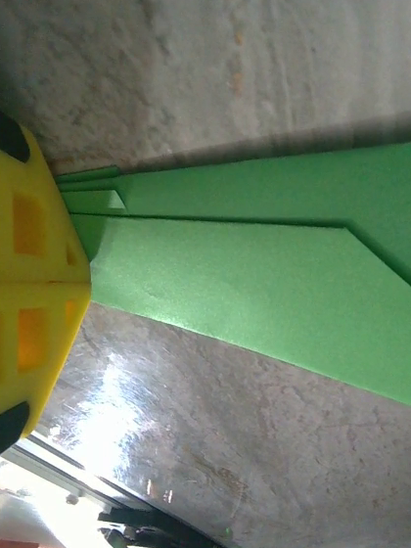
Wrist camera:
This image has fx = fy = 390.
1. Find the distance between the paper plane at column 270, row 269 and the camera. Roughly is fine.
0.08m
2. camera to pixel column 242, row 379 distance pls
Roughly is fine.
0.12m
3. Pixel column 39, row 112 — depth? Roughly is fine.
0.07m
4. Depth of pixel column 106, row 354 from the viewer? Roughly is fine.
0.12m
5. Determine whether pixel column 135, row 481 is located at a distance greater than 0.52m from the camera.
No
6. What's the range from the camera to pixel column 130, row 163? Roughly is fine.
0.07m
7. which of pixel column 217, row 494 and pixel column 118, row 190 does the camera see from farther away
Pixel column 217, row 494
